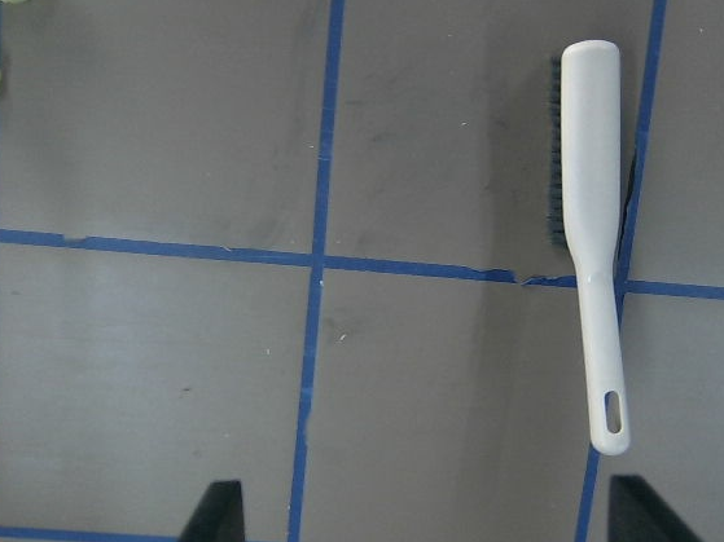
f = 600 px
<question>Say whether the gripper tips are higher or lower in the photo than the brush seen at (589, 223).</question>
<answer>In the photo, the gripper tips appear lower than the brush seen at (589, 223).</answer>
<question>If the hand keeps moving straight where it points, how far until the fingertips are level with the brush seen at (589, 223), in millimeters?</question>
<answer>The brush seen at (589, 223): 260mm.</answer>
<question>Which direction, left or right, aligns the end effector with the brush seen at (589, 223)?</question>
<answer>That's right.</answer>
